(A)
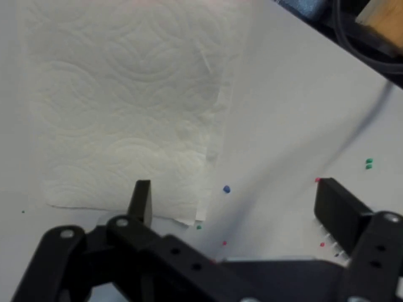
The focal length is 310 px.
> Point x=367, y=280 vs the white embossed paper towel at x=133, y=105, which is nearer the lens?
Closer: point x=367, y=280
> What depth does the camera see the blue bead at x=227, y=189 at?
Somewhere near 0.265 m.
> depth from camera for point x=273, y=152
0.248 m.
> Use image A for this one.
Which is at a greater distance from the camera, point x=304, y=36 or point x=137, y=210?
I'd go with point x=304, y=36.
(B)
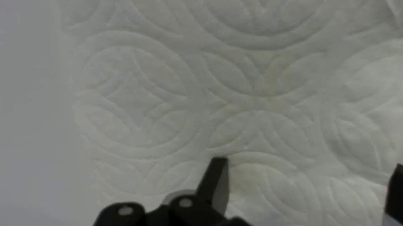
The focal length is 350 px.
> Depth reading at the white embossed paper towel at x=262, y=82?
It's 0.140 m away.
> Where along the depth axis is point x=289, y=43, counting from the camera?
Roughly 0.132 m.
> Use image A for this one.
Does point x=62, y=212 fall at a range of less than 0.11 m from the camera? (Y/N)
N
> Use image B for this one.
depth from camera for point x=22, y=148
Depth: 0.181 m.
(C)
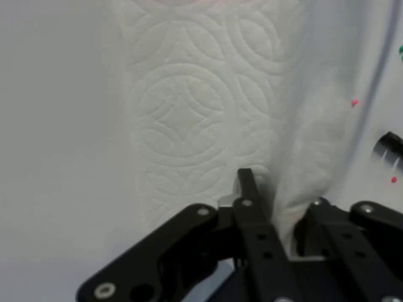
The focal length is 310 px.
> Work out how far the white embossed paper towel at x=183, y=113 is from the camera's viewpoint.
0.163 m from the camera.
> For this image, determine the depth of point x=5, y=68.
0.148 m.
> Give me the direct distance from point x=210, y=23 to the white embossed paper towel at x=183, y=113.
approx 0.046 m
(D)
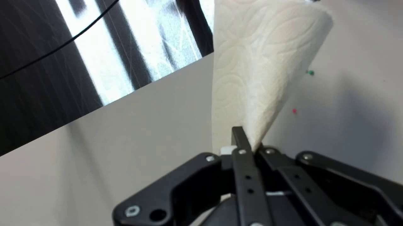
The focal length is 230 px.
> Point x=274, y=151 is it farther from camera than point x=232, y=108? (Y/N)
N
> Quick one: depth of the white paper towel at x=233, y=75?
0.160 m, roughly.
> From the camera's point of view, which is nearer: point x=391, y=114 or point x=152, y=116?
Point x=391, y=114 is nearer.
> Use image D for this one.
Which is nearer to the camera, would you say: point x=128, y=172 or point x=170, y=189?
Point x=170, y=189, it seems.
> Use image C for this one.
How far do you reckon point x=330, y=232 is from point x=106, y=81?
Best guess: 0.124 m.
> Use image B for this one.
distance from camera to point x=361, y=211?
Depth: 0.150 m.
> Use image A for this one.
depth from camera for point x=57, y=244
It's roughly 0.097 m from the lens.
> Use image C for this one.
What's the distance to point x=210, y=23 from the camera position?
Around 0.149 m.
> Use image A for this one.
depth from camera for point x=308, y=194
Close to 0.268 m.
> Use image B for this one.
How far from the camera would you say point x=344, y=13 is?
0.125 m.
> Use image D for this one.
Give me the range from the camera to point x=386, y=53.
The depth is 0.190 m.
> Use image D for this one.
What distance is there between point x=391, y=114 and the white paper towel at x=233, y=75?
Best guess: 0.148 m.
